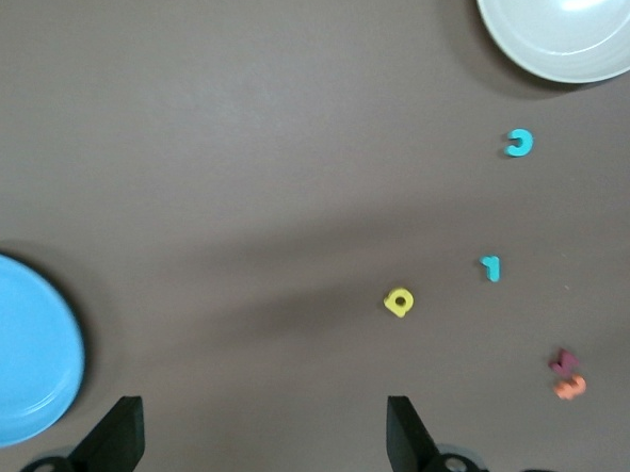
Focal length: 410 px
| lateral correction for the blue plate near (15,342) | left |
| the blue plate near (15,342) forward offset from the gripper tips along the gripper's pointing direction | 9.1 inches |
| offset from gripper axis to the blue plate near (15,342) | 10.2 inches left and 2.0 inches down |
